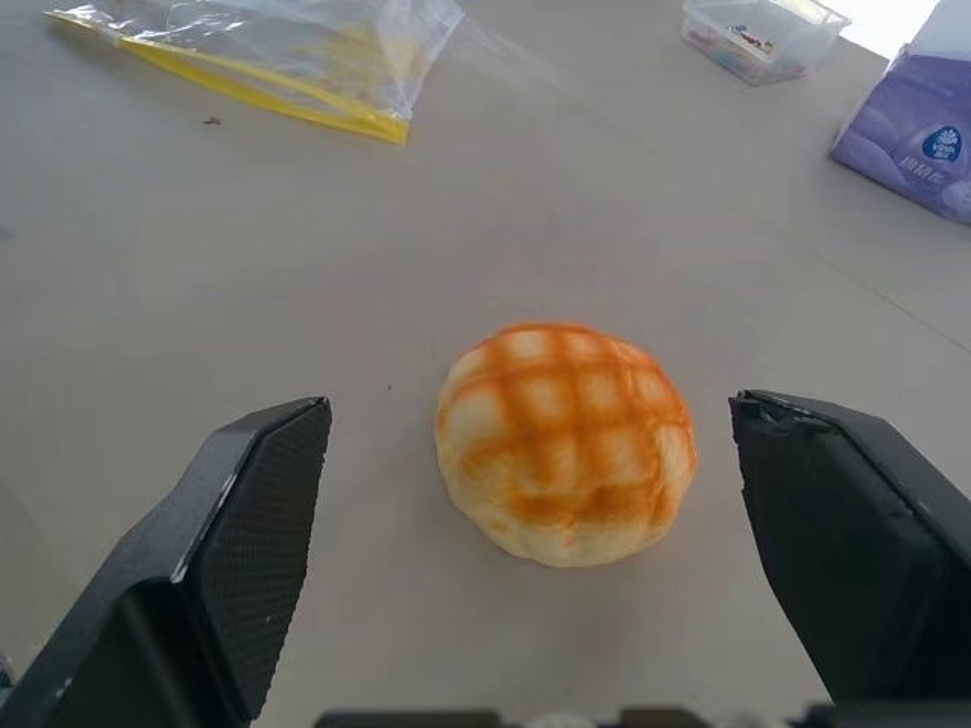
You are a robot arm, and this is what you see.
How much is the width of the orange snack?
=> 0.083m
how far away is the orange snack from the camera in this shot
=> 0.171m
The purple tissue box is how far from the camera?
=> 0.384m
